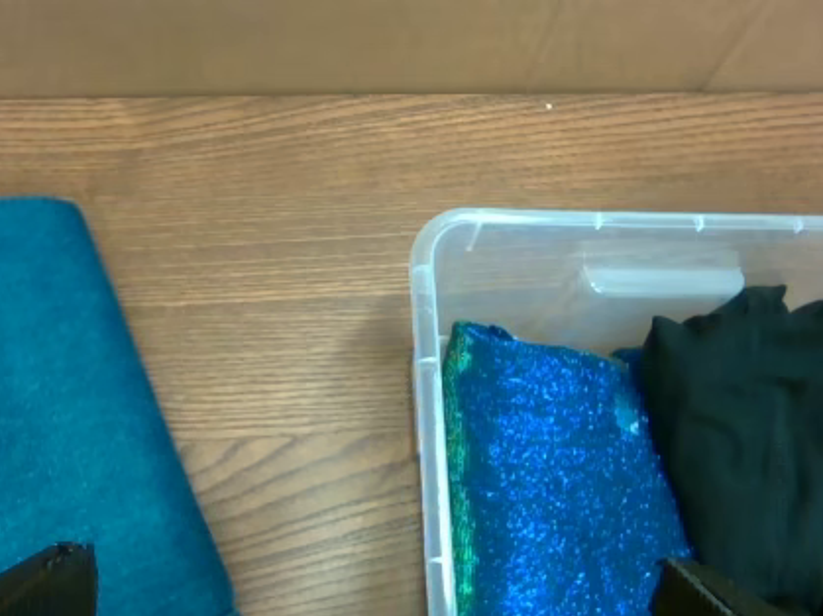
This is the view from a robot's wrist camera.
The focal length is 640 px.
Measured at the fingertips, my distance to the black cloth at x=804, y=526 is 12 in.
